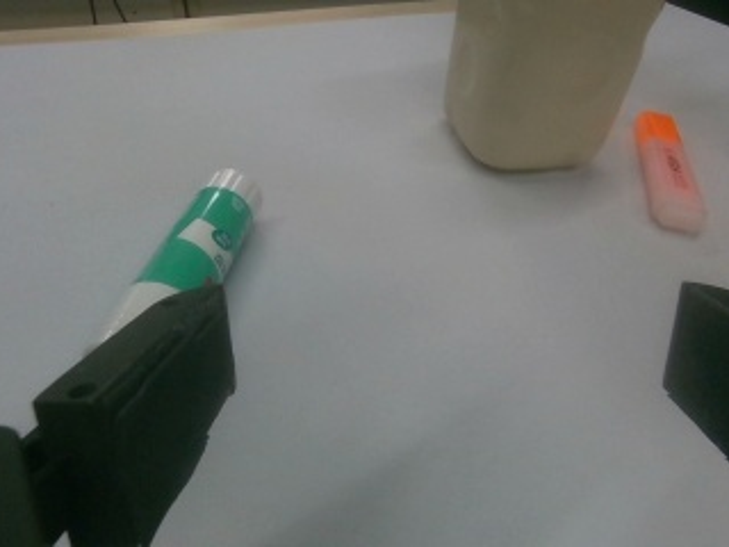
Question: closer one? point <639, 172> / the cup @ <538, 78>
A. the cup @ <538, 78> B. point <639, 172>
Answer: A. the cup @ <538, 78>

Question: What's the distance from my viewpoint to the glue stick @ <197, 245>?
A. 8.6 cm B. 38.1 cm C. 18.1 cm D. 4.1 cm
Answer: C. 18.1 cm

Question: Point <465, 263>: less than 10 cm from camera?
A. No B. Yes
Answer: A. No

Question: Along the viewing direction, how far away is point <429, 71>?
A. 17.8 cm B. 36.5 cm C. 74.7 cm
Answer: B. 36.5 cm

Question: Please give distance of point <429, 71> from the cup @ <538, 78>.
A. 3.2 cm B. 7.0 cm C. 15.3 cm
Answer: C. 15.3 cm

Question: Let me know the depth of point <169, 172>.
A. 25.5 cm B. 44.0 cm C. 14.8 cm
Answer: A. 25.5 cm

